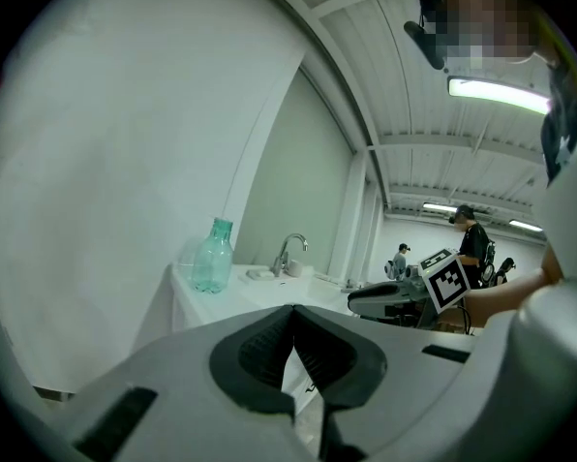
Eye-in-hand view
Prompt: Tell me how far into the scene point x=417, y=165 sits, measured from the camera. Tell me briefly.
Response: Roughly 2.14 m from the viewpoint.

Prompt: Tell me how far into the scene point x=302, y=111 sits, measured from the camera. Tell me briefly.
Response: Around 1.06 m.

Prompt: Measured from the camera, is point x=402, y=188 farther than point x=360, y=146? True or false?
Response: true

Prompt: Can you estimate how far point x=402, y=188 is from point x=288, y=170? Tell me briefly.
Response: Looks like 3.45 m.

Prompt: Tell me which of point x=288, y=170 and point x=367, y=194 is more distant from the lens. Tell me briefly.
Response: I think point x=367, y=194.

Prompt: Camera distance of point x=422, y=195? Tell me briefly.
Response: Maybe 2.68 m.

